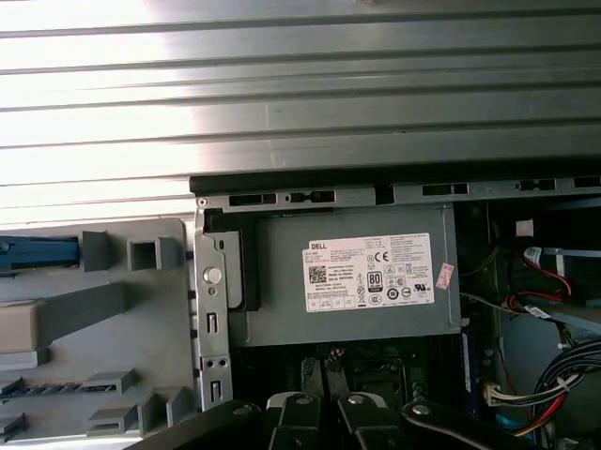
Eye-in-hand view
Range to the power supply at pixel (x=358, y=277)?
around 22.2 cm

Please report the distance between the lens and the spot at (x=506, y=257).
around 35.4 cm

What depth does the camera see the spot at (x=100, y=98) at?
around 37.9 cm

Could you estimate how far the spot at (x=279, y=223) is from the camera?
around 22.1 cm

